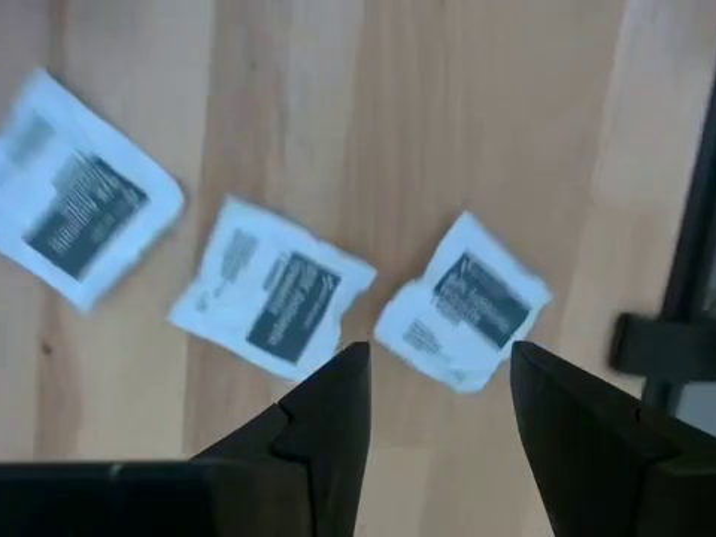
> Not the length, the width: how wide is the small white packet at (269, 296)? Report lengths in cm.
Roughly 5.2 cm.
